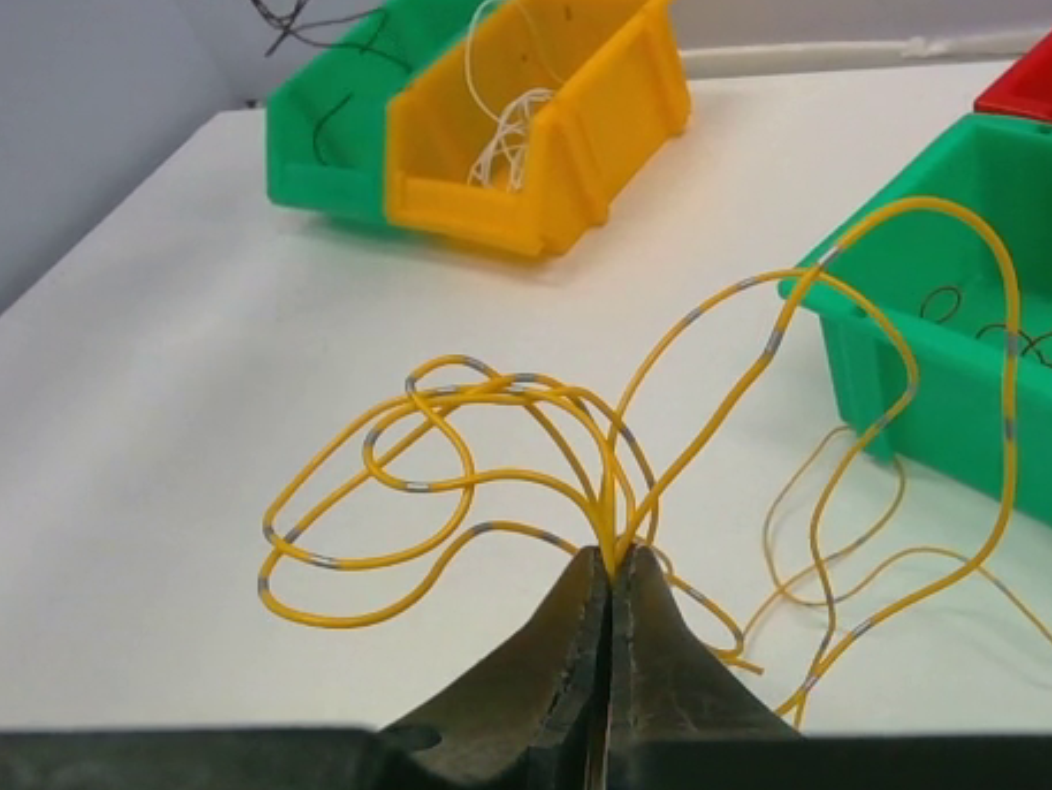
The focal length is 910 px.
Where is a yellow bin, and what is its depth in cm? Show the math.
Pixel: (601, 107)
Opposite edges: (387, 118), (687, 118)
Size in pixels = 687 - 387 = 300 px
Real size ≈ 17.5 cm
Distance from the camera = focal length * real size / size in pixels = 910 * 17.5 / 300 = 53.1 cm
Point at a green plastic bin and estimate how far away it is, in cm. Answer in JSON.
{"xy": [325, 118], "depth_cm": 60.6}
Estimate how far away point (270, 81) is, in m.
0.82
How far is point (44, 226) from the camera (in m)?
0.71
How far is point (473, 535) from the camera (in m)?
0.39
